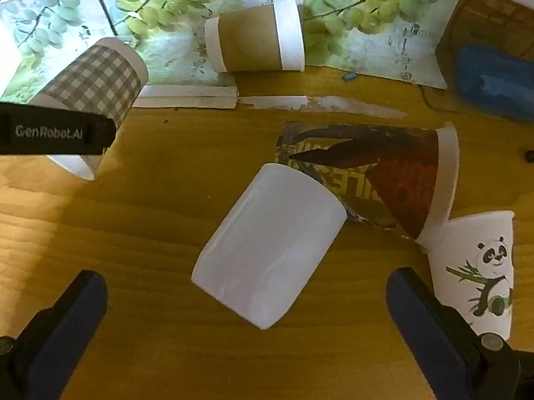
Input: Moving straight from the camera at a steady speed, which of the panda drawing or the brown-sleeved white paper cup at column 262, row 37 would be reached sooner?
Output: the panda drawing
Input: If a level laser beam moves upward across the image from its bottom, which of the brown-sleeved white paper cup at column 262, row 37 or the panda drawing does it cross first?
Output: the panda drawing
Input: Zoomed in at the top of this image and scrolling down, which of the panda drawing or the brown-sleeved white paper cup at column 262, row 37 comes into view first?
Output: the brown-sleeved white paper cup
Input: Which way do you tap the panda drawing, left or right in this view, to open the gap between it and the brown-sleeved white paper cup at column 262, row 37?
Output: right
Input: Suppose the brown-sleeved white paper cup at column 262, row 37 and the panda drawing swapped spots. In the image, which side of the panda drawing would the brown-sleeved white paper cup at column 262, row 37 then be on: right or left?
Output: right
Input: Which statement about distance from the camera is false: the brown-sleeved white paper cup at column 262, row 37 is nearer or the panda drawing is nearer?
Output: the brown-sleeved white paper cup is nearer
